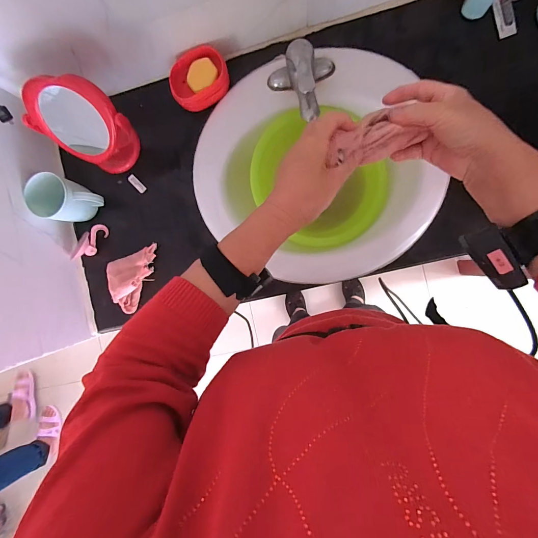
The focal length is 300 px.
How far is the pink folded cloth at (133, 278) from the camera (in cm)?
61.5
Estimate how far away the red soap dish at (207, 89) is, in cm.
58.4
